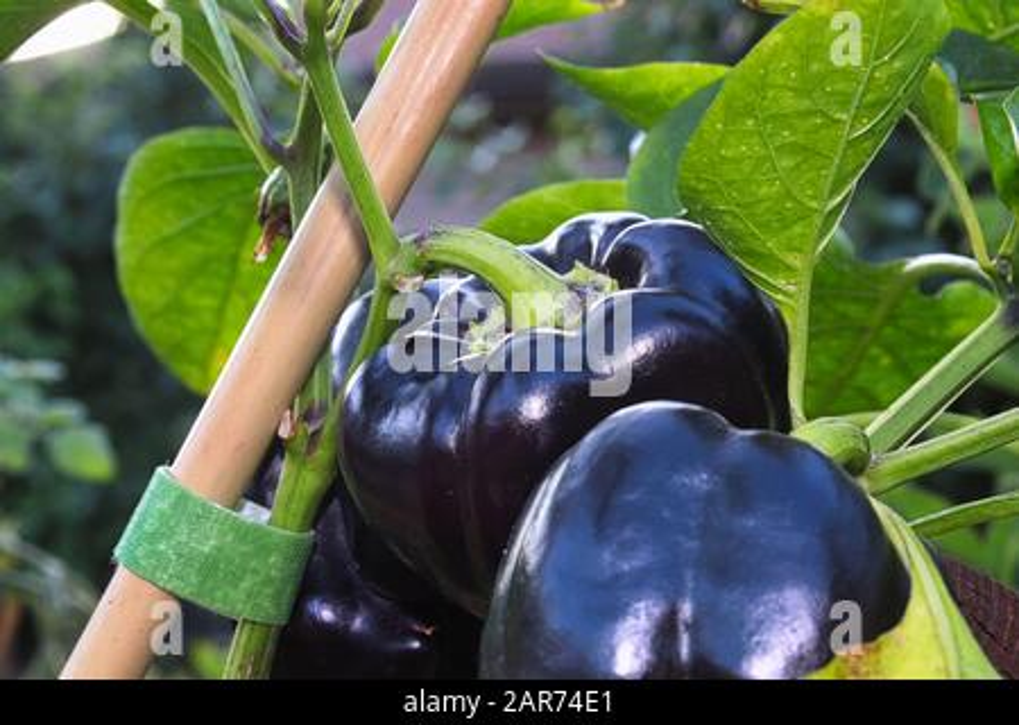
The plant stem at <293, 510> is at a depth of 0.497 metres.
The spot at pixel <383, 109> sits 0.493 metres from the camera.
The estimated distance from the plant stem at <293, 510> to the black bell pepper at <524, 422> is 0.064 metres.
In the real scene, the green velcro plant tie at <213, 553> and the spot at pixel <223, 510> are separated by 0.008 metres, point to point.
Straight-line distance, the green branch at <958, 198> to the green leaf at <191, 248>: 0.211 metres.
